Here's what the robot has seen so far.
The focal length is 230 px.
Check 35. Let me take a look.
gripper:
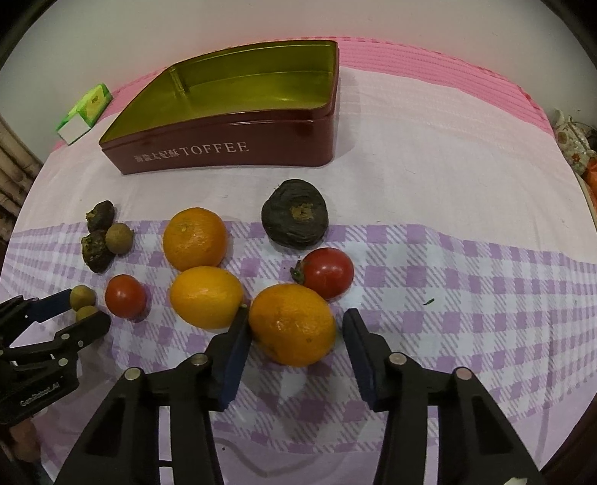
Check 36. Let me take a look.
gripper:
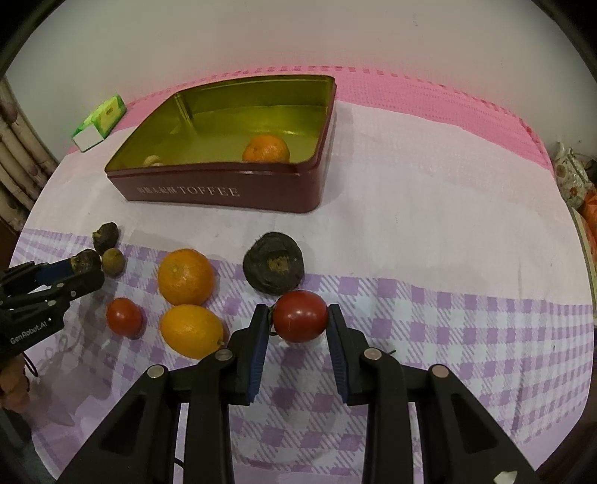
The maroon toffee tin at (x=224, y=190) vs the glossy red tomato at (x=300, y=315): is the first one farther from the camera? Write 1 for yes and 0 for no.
1
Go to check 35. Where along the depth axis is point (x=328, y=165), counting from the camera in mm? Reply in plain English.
Depth: 170 mm.
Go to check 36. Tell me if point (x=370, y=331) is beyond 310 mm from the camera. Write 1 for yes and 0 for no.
0
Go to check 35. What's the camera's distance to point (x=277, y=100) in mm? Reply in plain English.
217 mm or so.
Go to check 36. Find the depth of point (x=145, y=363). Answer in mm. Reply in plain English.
It's 135 mm away.
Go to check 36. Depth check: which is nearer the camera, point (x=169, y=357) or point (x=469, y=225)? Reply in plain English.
Point (x=169, y=357) is nearer the lens.
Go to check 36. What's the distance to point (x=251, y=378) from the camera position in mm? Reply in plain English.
About 72 mm from the camera.
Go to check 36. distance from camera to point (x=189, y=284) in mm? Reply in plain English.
Roughly 133 mm from the viewpoint.
